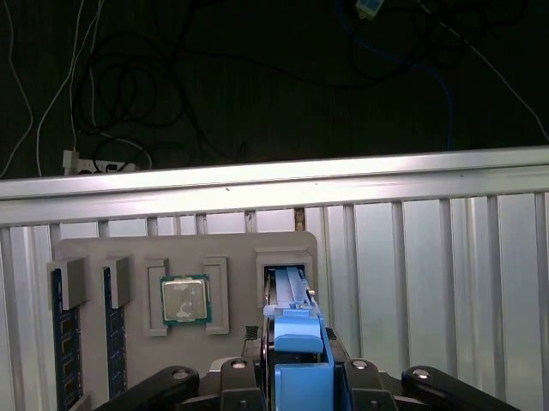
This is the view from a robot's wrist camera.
Operator: Can you estimate how wide the processor chip seen at x=185, y=299 actually is, in centimetres? Say it as you would aloud.
Robot: Four centimetres.
